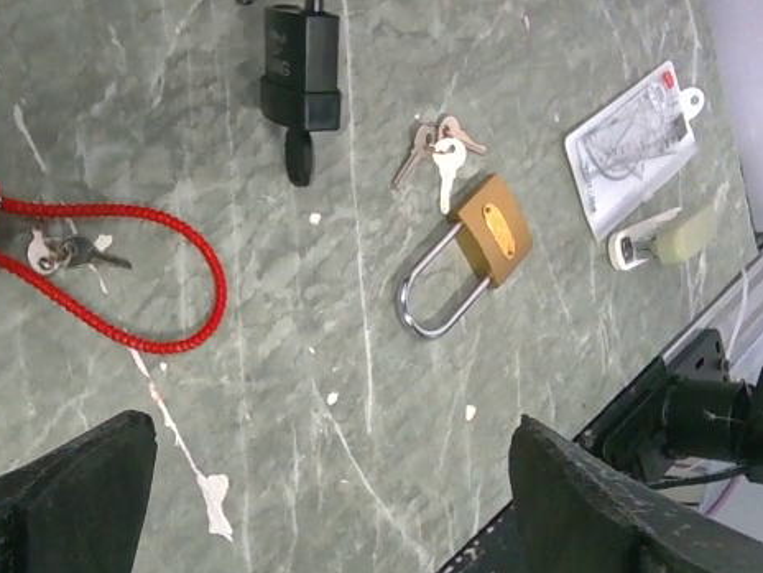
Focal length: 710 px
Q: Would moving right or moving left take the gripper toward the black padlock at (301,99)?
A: left
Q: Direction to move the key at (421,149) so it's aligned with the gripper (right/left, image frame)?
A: left
